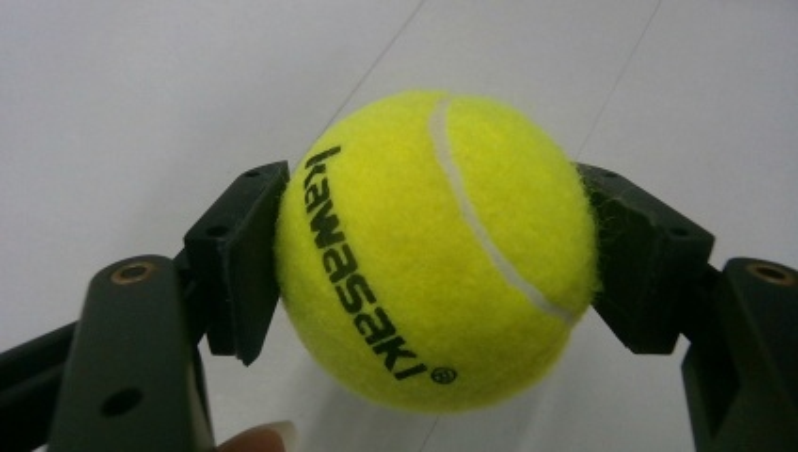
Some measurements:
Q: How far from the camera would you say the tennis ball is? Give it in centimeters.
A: 7.3
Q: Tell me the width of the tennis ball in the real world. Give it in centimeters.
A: 6.8
